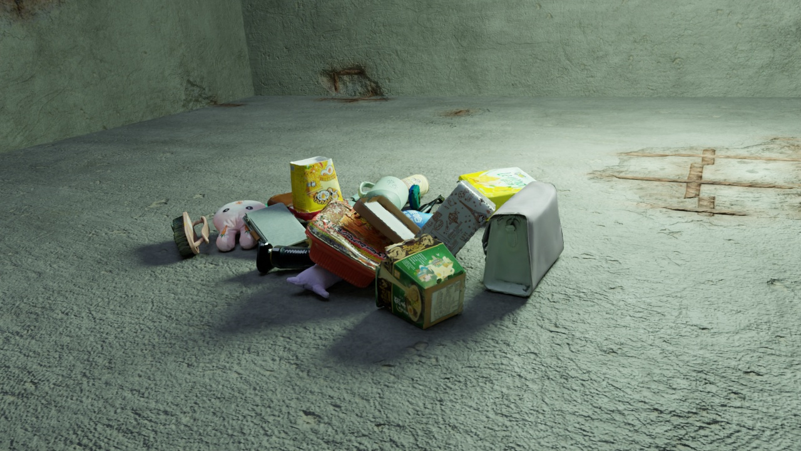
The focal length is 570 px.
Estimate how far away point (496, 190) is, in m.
1.30
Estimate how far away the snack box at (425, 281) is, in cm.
88.9
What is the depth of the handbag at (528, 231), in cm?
99.2
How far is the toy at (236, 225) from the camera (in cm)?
125.7
